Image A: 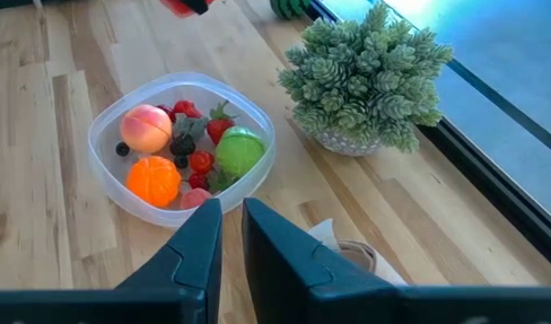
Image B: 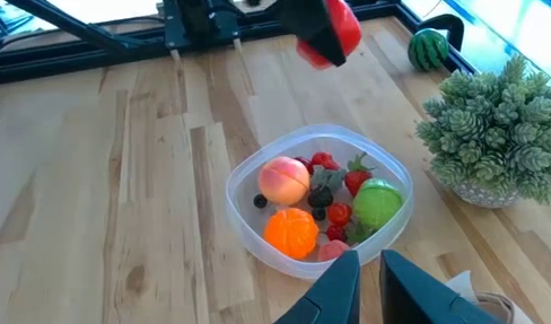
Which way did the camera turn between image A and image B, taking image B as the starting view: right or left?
Right.
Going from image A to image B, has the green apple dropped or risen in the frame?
Dropped.
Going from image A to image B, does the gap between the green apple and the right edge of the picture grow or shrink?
Shrink.
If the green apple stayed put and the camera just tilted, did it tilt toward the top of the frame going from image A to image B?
Yes.
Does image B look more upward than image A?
Yes.
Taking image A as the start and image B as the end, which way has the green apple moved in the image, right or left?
Right.
